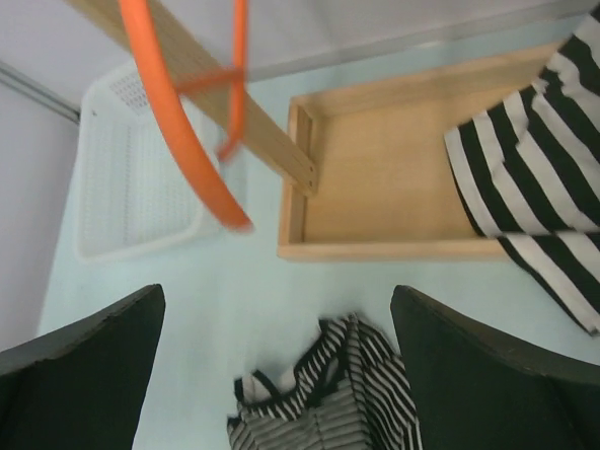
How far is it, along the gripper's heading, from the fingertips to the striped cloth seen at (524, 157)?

Roughly 27.5 cm.

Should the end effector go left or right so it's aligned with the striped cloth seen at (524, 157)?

Right, as far as I can tell.

